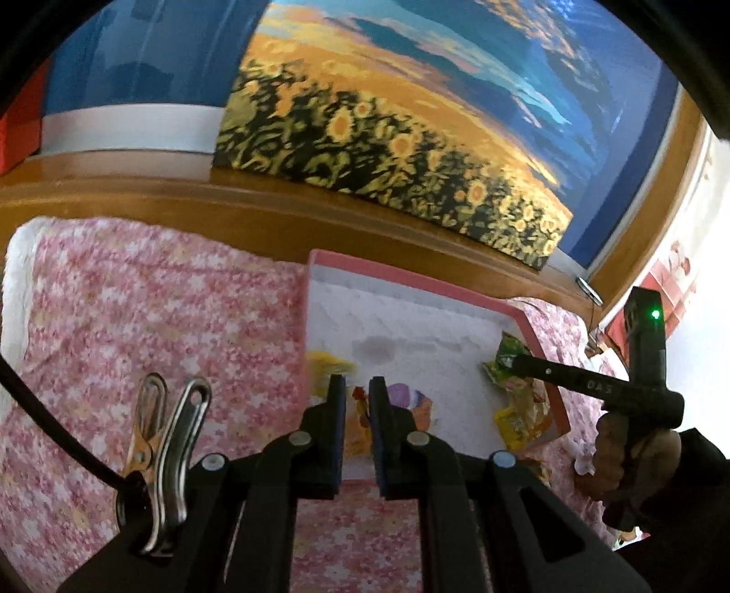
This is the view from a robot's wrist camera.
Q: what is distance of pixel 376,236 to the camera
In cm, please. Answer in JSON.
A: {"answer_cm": 24.5}
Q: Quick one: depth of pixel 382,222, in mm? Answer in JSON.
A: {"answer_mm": 252}
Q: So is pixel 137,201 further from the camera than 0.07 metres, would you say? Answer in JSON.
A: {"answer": true}
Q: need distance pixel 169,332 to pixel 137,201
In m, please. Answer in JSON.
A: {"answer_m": 0.108}
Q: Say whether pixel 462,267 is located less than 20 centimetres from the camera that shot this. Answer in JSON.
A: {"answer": false}
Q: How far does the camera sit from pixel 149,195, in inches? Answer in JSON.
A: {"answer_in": 6.3}
